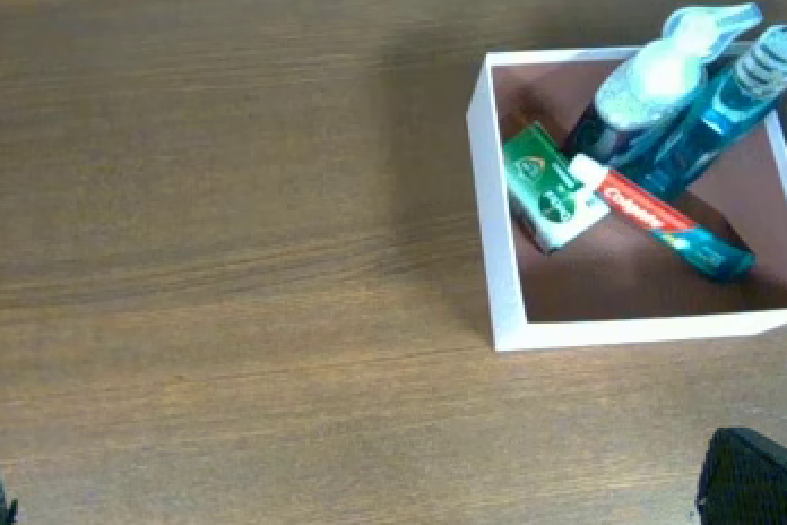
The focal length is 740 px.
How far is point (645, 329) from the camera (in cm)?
47.9
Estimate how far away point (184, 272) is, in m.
0.550
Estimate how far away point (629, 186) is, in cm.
52.5
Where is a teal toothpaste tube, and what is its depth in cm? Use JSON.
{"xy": [724, 263], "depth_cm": 52.7}
